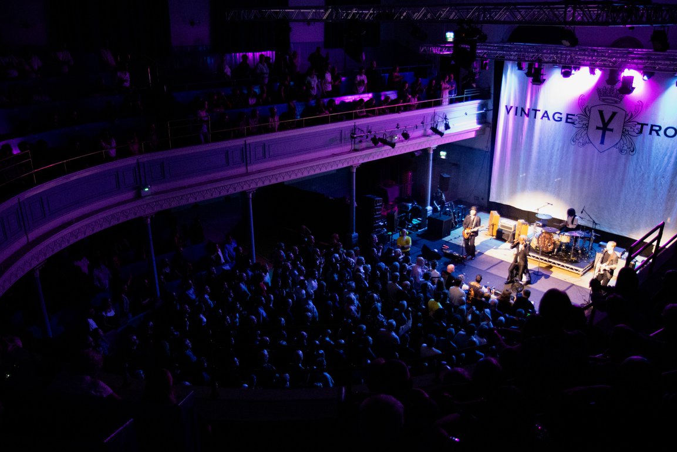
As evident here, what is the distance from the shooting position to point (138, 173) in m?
9.86

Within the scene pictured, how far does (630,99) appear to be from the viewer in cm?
1415

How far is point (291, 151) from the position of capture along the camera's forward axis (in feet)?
41.0

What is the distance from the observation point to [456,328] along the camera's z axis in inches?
323

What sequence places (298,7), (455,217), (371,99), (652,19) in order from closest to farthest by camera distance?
(652,19) < (298,7) < (371,99) < (455,217)

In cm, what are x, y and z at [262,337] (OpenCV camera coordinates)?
(-105, 154, 714)

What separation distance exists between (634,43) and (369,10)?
25.9 feet

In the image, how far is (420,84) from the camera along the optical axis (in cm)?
1601

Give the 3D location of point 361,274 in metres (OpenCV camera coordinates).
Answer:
(0.45, 0.94, 9.98)

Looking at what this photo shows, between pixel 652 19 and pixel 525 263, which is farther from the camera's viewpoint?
pixel 525 263

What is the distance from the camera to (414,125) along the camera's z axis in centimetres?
1538

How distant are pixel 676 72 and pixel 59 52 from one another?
44.8 feet

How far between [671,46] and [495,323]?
1012 centimetres

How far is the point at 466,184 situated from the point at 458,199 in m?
0.65

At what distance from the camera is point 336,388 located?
13.5ft

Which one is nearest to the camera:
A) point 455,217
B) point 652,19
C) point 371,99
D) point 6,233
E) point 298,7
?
point 6,233

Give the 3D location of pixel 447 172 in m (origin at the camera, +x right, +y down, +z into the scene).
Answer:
(4.12, -2.02, 19.52)

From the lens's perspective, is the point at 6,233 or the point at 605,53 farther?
the point at 605,53

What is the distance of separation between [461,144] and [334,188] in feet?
16.1

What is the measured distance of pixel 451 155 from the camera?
19.2 m

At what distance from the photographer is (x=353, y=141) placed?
1391cm

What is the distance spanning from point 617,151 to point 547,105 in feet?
8.10
